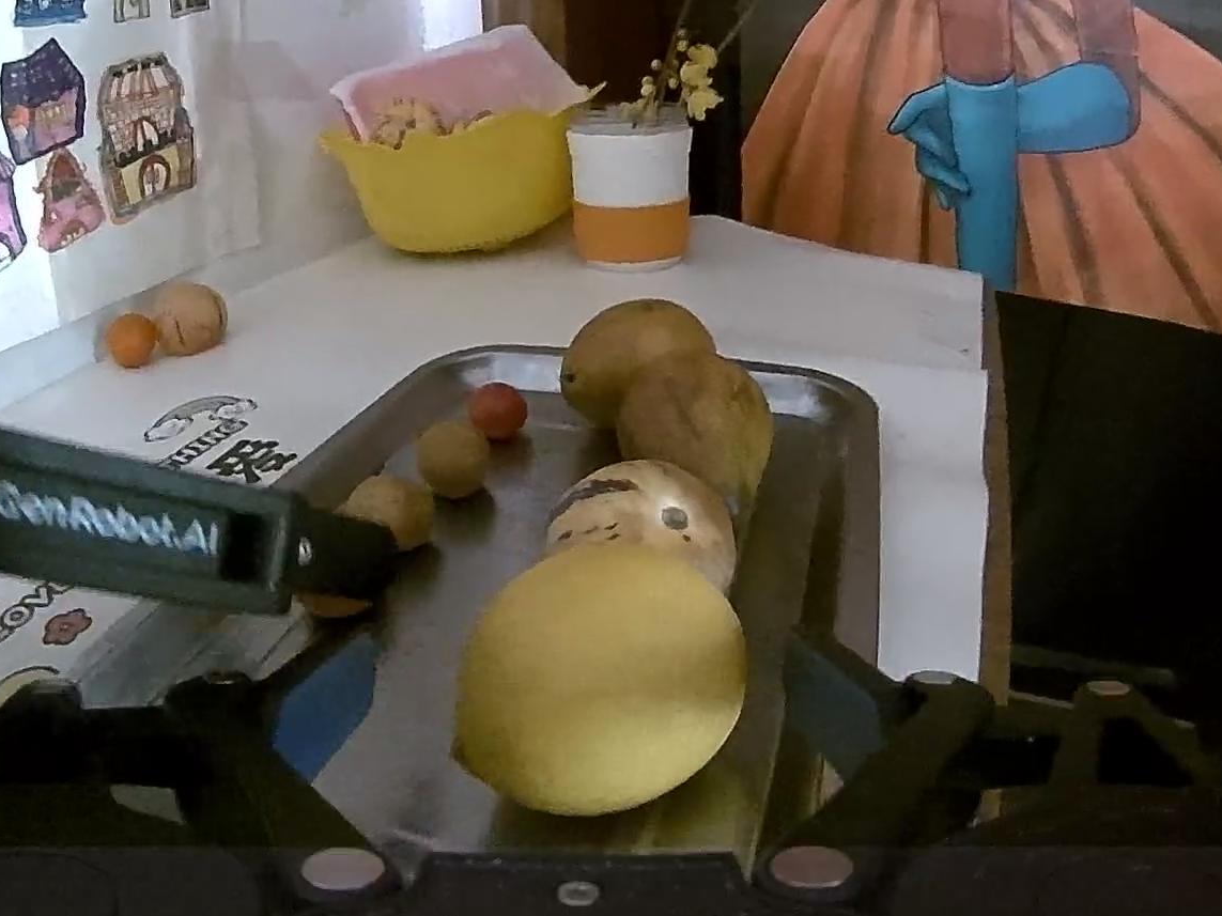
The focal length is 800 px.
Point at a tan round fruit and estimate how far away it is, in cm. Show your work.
Location: (632, 502)
Edges: (562, 496), (735, 536)
Apparent size = √((735 − 562)² + (536 − 496)²) = 178 px
Actual size ≈ 4.7 cm
Depth = focal length × actual size / apparent size = 800 × 4.7 / 178 = 21.1 cm
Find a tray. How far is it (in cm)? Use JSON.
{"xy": [810, 531], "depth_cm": 25.7}
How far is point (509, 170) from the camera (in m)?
0.52
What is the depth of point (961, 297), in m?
0.47
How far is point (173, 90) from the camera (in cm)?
44.1
